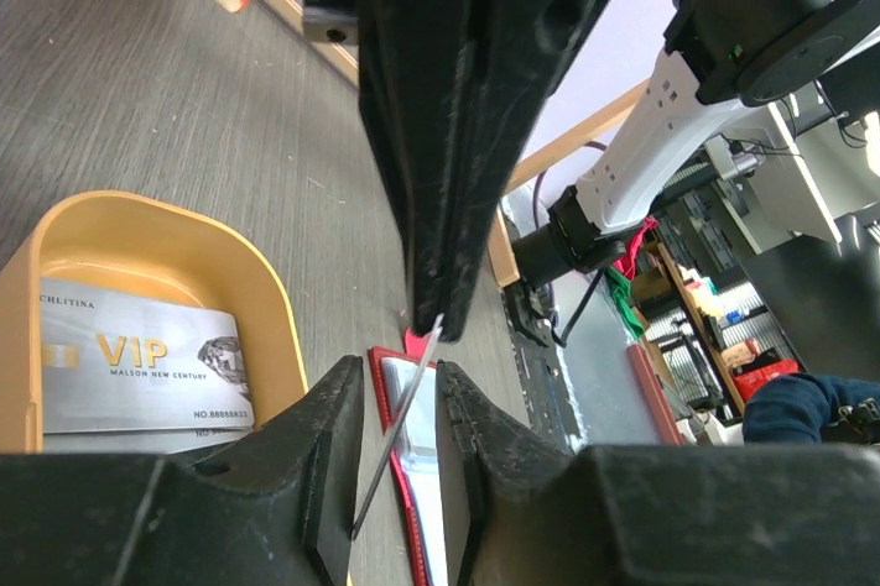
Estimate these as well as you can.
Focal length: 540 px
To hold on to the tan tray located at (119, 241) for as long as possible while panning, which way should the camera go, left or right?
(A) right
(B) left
(B) left
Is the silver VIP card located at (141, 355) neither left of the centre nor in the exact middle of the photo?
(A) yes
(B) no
(B) no
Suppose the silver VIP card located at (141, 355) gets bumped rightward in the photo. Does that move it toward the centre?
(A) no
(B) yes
(B) yes
